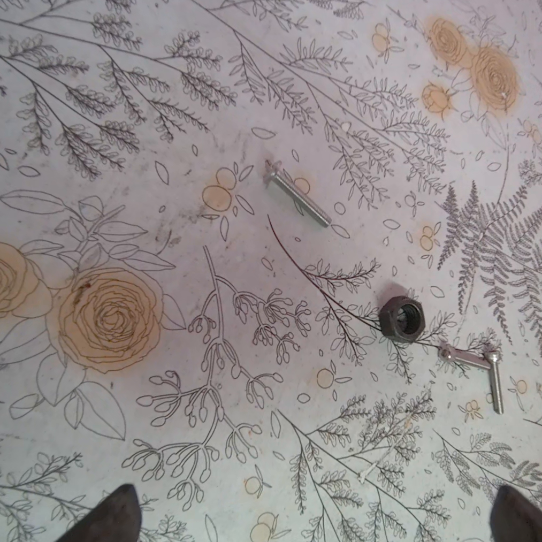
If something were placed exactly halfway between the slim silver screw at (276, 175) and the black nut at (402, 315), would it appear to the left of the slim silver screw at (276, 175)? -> no
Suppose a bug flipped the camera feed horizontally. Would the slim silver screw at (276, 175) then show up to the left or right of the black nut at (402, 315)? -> right
